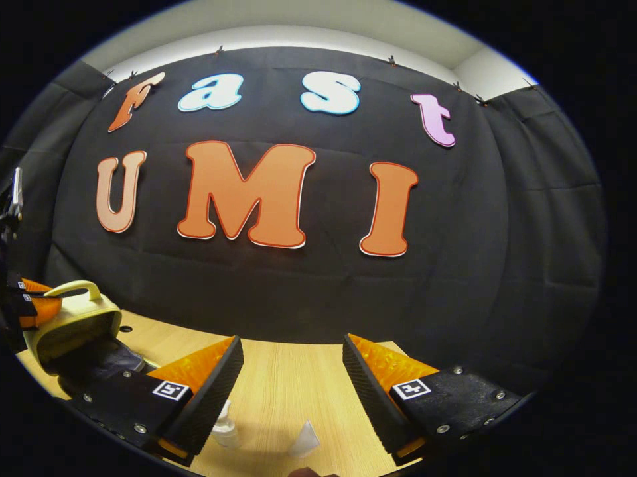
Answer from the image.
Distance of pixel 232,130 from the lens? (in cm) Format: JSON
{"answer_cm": 49}
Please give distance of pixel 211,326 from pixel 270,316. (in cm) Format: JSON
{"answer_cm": 21}
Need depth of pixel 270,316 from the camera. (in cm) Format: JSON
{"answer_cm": 58}
